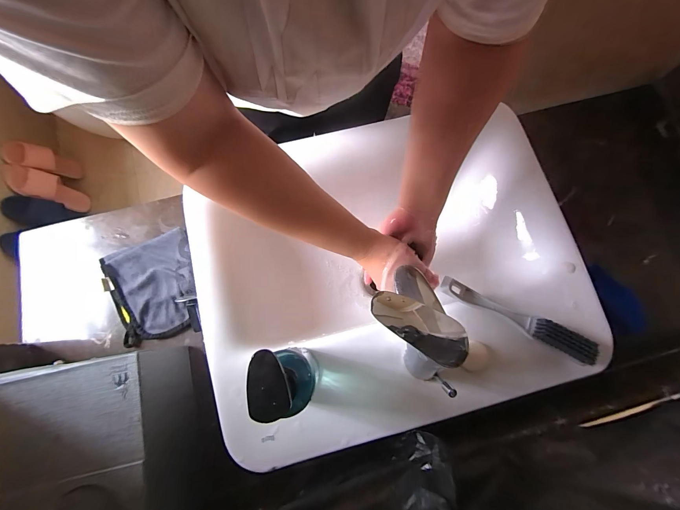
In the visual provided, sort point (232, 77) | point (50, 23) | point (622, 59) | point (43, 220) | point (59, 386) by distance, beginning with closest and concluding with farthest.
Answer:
point (50, 23) → point (232, 77) → point (59, 386) → point (622, 59) → point (43, 220)

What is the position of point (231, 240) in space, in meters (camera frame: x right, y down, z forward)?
(-0.160, -0.021, 0.449)

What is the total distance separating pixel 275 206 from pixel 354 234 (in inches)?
4.35

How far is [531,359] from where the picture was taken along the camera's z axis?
0.402 m

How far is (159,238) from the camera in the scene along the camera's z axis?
0.535 meters

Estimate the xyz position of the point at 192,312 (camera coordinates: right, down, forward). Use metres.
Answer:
(-0.237, 0.093, 0.490)

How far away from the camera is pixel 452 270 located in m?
0.528

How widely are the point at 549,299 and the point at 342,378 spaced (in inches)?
12.63

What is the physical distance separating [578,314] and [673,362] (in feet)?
0.612

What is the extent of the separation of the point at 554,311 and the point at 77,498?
0.624 metres

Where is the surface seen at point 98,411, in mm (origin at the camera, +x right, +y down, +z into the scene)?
(-283, 183, 356)

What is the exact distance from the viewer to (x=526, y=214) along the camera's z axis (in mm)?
484

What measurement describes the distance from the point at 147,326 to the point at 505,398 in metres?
0.544

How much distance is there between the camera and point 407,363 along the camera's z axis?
0.404 m

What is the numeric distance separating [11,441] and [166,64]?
46.0 centimetres

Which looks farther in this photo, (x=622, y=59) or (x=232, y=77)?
(x=622, y=59)

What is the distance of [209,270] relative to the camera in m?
0.434

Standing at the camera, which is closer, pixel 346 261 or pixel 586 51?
pixel 346 261

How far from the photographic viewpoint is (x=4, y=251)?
1006 mm

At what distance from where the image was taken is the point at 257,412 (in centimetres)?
23.3

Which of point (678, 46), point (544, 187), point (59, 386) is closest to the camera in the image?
point (59, 386)

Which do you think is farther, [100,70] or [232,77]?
[232,77]

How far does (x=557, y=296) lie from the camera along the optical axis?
0.438m
